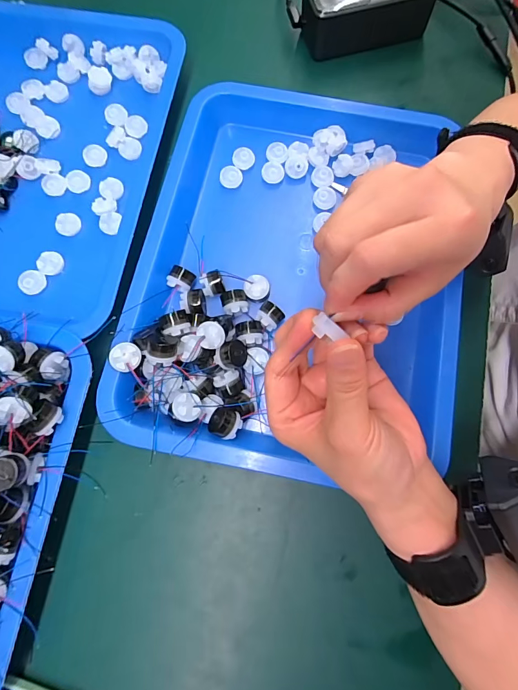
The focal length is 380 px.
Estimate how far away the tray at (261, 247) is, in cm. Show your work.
Endpoints: (281, 91), (281, 477)
Actual span ≈ 32.7 cm
Span in pixels = 477 − 91 = 386 px
Depth = focal length × actual span / span in pixels = 380 × 32.7 / 386 = 32.2 cm
